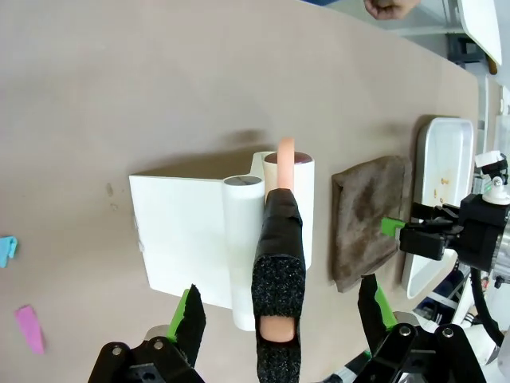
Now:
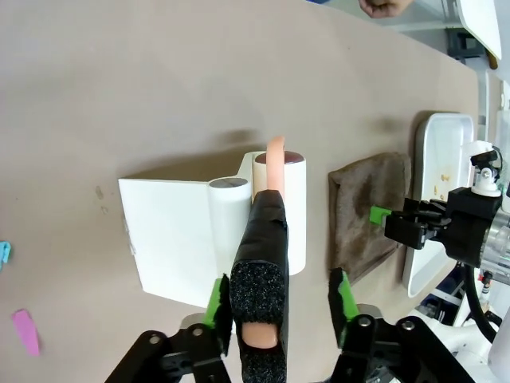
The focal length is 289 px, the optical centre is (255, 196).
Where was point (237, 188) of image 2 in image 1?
[251, 186]
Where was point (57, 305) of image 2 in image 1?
[63, 302]
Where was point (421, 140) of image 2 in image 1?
[422, 144]
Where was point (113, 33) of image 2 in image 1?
[126, 32]
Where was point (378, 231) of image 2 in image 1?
[379, 234]
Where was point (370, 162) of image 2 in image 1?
[373, 165]
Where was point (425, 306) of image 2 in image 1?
[422, 309]
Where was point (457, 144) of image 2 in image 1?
[457, 149]
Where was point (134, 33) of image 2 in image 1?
[147, 32]
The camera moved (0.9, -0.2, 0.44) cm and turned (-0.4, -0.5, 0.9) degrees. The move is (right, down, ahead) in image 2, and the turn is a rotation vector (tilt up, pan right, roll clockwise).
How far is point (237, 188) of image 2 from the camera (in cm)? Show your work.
Match in image 1: (251, 186)
Lens distortion: small
Without the rotation = (251, 186) rotated by (0.4, 0.5, -0.9) degrees = (253, 184)
Parallax in x = 253 - 237 = 16 px
Pixels from centre = 253 - 255 = -2 px
Depth = (focal length * move right - pixels from centre * move ahead) / parallax = (289 * 0.9 - (-2) * 0.44) / 16 = (260.1 - (-0.88)) / 16 = 260.98 / 16 = 16.3 cm
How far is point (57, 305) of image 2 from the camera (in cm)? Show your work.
Match in image 1: (63, 302)
Lens distortion: too large to triangulate
Estimated depth: about 19.7 cm
